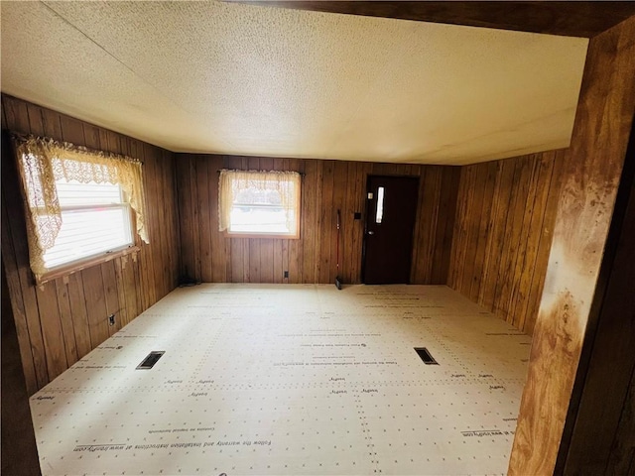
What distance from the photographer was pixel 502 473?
1.42m

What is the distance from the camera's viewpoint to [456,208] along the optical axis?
431 centimetres

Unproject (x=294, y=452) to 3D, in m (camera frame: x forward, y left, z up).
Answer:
(1.49, 0.14, -1.26)

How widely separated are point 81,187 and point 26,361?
1394 mm

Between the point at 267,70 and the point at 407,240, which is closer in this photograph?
the point at 267,70

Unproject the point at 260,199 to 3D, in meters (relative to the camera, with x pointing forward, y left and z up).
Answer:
(4.07, 0.91, 0.61)

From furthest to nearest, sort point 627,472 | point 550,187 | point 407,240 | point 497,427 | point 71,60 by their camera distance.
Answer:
point 407,240 > point 550,187 > point 497,427 > point 71,60 > point 627,472

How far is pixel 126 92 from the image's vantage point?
148cm

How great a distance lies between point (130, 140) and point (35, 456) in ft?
9.91

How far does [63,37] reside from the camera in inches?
37.4

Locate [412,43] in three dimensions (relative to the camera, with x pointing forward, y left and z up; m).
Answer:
(0.92, -0.34, 0.71)

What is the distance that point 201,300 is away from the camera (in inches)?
139

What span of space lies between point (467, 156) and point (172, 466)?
3988mm

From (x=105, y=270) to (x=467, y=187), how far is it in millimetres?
4863

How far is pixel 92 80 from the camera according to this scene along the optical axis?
1.33m

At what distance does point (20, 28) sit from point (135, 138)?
224cm

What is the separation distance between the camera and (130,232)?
9.50ft

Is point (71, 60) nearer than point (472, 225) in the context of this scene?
Yes

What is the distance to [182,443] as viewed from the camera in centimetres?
152

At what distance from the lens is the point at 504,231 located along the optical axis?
3.26 m

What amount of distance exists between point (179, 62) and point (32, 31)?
0.47m

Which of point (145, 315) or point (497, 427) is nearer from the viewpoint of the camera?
point (497, 427)

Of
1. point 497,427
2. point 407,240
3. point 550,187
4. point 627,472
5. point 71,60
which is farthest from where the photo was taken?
point 407,240
